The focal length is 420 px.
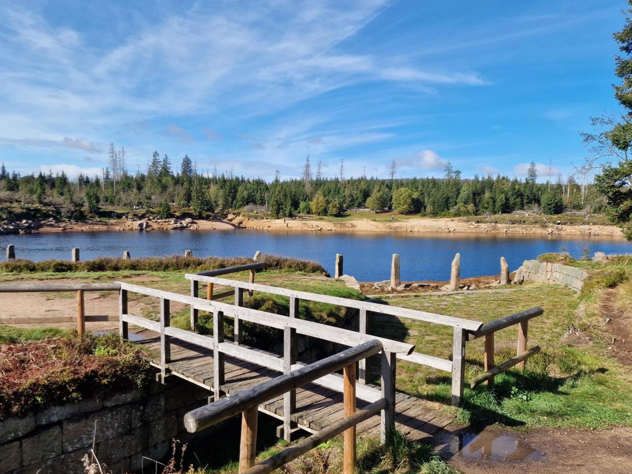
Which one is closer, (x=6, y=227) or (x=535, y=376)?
(x=535, y=376)

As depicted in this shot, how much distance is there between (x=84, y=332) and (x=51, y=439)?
2370 millimetres

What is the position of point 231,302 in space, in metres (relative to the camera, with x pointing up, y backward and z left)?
(-1.91, -12.06, 2.49)

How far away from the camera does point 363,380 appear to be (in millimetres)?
5854

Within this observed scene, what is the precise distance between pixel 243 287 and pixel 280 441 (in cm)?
298

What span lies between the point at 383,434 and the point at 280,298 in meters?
7.28

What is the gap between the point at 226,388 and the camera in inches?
245

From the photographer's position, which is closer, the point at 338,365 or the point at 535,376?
the point at 338,365

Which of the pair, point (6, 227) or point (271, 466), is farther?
point (6, 227)

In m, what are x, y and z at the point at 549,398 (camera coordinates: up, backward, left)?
(-2.28, -6.11, -3.29)

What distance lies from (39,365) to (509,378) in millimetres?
7399

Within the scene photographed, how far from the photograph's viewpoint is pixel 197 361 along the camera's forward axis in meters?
7.46

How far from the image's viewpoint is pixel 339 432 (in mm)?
3885

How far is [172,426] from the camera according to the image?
7.48 metres

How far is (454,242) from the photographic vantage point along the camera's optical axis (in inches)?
2659

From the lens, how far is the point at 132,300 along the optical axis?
12.3 m

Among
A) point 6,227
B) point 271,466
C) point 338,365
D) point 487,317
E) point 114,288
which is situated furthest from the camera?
point 6,227

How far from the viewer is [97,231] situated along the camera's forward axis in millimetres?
74674

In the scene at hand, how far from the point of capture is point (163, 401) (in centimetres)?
742

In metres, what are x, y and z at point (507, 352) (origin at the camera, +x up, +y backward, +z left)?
(-2.29, -8.52, -3.78)

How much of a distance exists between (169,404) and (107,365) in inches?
56.0

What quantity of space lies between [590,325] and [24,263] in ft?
68.6

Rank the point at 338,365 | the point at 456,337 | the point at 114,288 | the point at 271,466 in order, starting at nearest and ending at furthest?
the point at 271,466 → the point at 338,365 → the point at 456,337 → the point at 114,288
